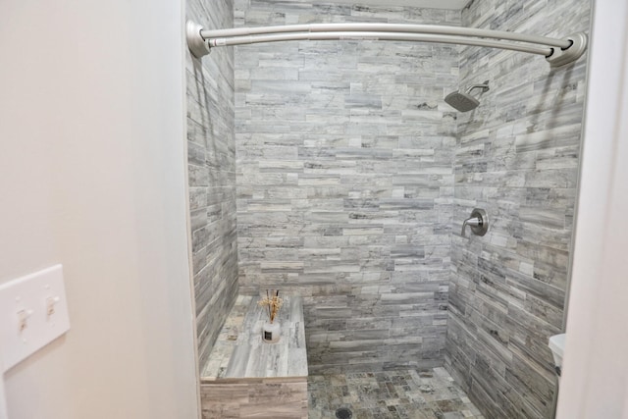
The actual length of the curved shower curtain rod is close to one hundred twenty-eight centimetres.
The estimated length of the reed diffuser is twenty-four centimetres.
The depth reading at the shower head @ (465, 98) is one hundred thirty-five centimetres.
